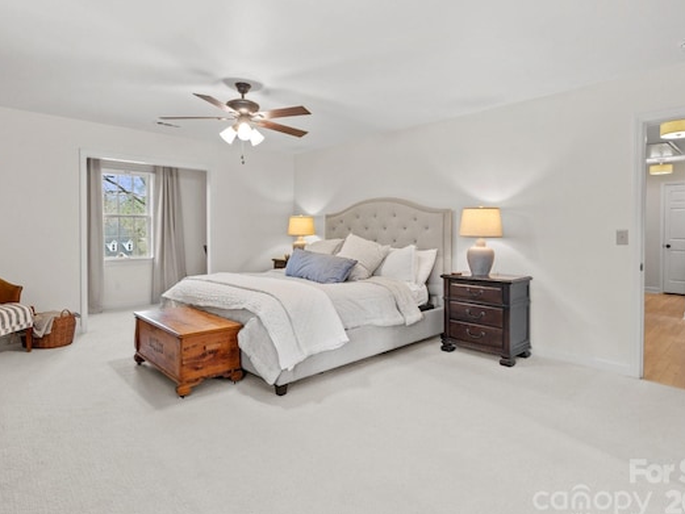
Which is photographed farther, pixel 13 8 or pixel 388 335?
pixel 388 335

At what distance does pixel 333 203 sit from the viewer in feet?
20.2

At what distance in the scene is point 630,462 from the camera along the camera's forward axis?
7.14 feet

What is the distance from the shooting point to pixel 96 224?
6.01 m

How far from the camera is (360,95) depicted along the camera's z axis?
152 inches

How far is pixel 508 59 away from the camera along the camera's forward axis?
3058 millimetres

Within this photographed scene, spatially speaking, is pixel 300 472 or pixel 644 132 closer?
pixel 300 472

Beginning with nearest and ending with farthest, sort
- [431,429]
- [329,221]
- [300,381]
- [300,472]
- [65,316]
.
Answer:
[300,472]
[431,429]
[300,381]
[65,316]
[329,221]

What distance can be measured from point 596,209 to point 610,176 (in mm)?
287

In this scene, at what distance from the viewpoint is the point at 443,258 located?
15.3 feet

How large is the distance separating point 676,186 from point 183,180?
854cm

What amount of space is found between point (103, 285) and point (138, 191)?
62.1 inches

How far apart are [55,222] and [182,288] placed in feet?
6.06

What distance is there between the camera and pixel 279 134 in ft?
17.8

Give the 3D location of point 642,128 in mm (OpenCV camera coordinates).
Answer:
(2391, -1027, 3364)

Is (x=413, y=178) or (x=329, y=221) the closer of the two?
(x=413, y=178)

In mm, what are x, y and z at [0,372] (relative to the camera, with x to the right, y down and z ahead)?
(-2794, 946, 3484)

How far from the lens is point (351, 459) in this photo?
2.21 metres

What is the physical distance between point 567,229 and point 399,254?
1.65 metres

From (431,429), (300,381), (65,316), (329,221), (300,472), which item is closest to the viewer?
(300,472)

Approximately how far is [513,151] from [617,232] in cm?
120

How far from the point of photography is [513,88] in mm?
3664

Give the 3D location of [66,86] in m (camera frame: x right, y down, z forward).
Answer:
(-2.37, -1.47, 3.64)
